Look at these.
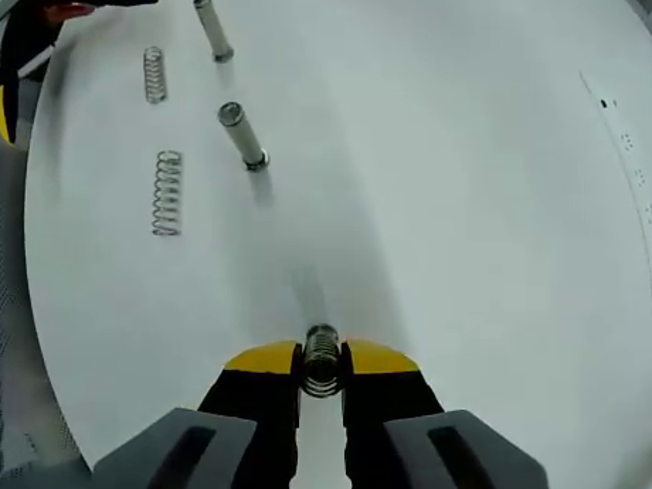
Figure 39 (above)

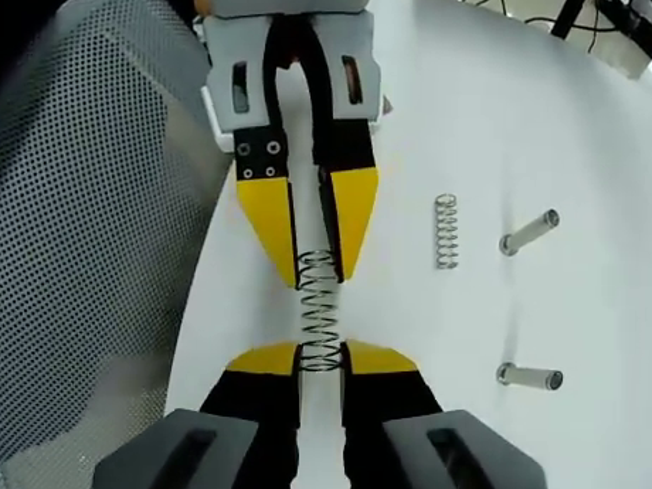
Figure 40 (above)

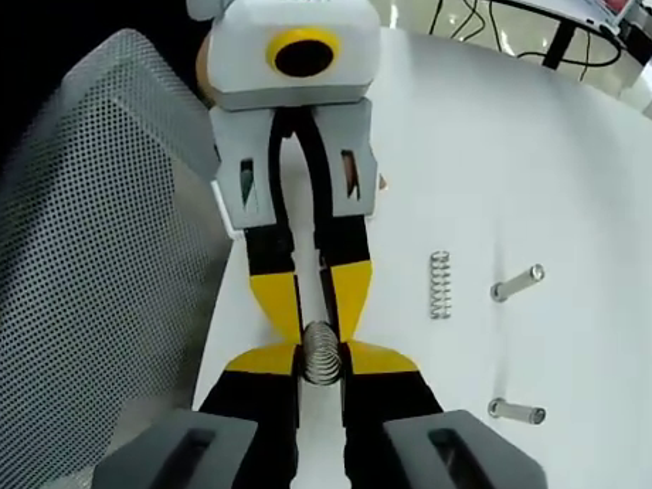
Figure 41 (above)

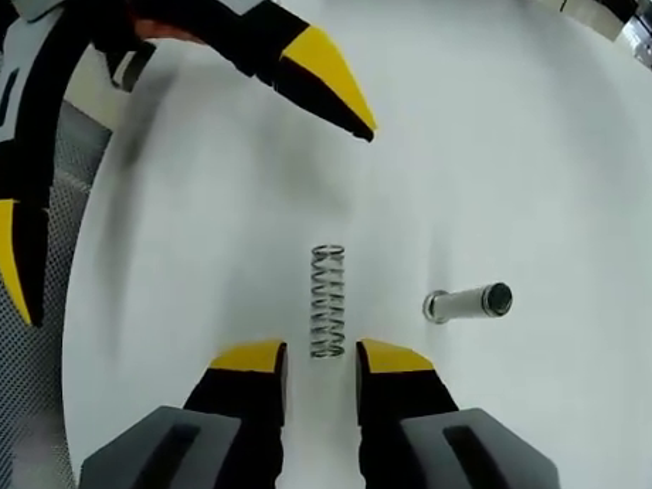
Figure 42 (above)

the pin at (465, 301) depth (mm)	104
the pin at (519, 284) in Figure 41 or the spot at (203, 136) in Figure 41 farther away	spot at (203, 136) in Figure 41
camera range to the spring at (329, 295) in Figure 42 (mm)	138
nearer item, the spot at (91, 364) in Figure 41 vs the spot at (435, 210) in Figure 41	spot at (91, 364) in Figure 41
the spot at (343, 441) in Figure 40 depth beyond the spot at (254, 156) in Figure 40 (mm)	49
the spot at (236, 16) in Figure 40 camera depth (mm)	103
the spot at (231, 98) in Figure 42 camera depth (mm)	167
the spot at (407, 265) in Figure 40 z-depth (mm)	196
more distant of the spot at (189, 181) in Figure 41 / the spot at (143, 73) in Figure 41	spot at (189, 181) in Figure 41
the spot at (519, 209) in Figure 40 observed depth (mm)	206
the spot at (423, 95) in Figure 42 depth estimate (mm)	169
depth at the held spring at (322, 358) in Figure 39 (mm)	111
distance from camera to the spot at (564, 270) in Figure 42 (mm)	143
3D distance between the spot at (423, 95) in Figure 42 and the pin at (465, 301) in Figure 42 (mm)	134
